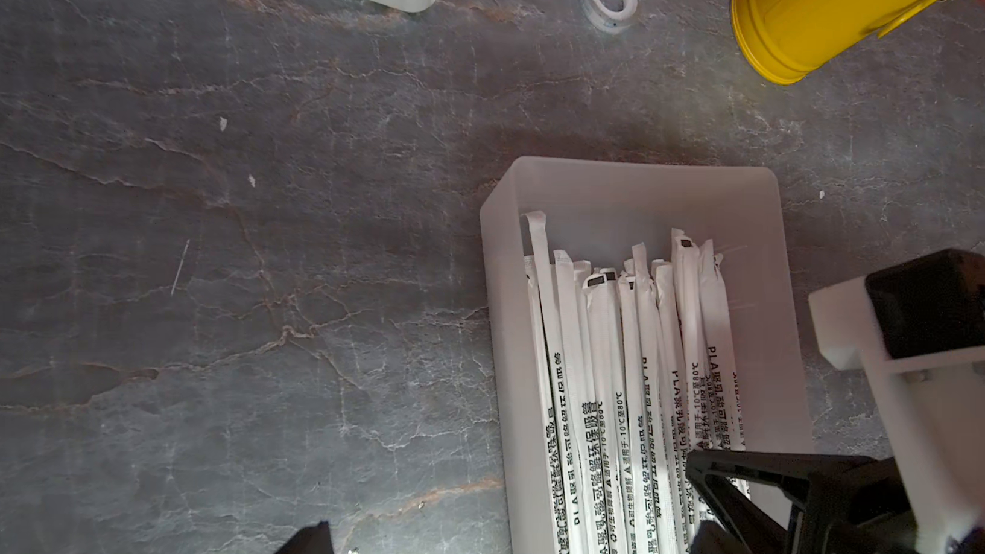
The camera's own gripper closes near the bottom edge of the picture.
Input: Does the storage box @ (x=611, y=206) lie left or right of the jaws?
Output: right
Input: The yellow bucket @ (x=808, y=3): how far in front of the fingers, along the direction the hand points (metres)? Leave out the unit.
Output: 0.279
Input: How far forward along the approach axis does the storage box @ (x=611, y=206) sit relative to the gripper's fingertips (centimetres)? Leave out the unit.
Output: 18.5
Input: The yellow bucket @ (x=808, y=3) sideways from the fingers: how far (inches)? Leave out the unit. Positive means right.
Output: 8.2
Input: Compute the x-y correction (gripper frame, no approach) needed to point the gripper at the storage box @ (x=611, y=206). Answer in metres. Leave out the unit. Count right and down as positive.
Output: 0.063, -0.031
